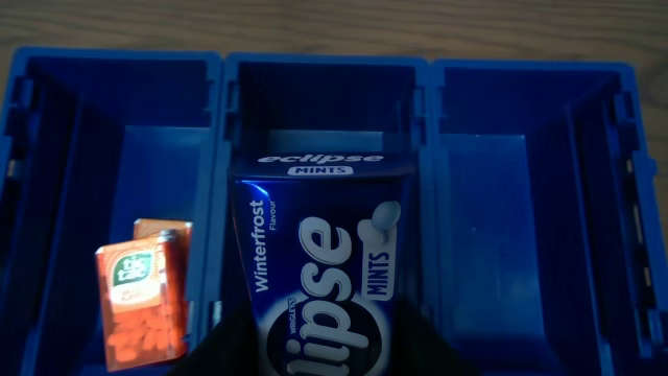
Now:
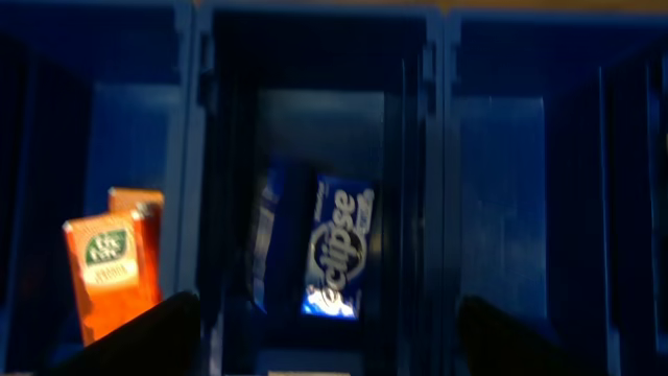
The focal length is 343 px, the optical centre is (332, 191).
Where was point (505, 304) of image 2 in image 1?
[503, 325]
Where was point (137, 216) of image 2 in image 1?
[162, 239]
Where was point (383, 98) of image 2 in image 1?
[381, 135]
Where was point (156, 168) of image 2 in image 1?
[178, 201]
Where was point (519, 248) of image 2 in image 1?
[512, 270]
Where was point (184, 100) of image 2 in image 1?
[212, 137]
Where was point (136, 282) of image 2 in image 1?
[157, 301]
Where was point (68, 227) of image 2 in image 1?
[100, 250]
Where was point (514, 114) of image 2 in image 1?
[499, 148]
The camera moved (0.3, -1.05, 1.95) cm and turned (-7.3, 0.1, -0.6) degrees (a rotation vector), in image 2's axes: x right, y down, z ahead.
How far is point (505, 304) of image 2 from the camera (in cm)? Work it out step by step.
Same point in image 1: (503, 325)
Lens distortion: small
Without the rotation = (503, 325) rotated by (7.3, -0.1, 0.6) degrees = (494, 278)
Disparity in y = 278 − 304 = -26 px
Pixels from centre = 278 − 191 = 87 px
Depth = (focal length × move down − pixels from centre × move ahead) / disparity = (343 × (-1.05) − 87 × 1.95) / (-26) = (-360.15 − 169.65) / (-26) = -529.8 / (-26) = 20.4 cm
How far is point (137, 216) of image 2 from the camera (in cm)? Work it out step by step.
Same point in image 1: (162, 239)
Lens distortion: small
Without the rotation = (162, 239) rotated by (7.3, -0.1, 0.6) degrees = (163, 193)
Disparity in x = 163 − 137 = 26 px
Pixels from centre = 163 − 332 = -169 px
Depth = (focal length × move right − pixels from centre × move ahead) / disparity = (343 × 0.3 − (-169) × 1.95) / 26 = (102.9 − (-329.55)) / 26 = 432.45 / 26 = 16.6 cm
